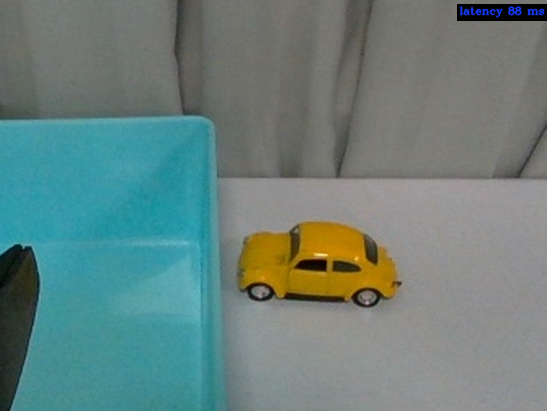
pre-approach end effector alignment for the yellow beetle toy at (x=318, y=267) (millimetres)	right: 48; down: 222
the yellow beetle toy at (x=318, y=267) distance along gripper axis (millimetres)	231
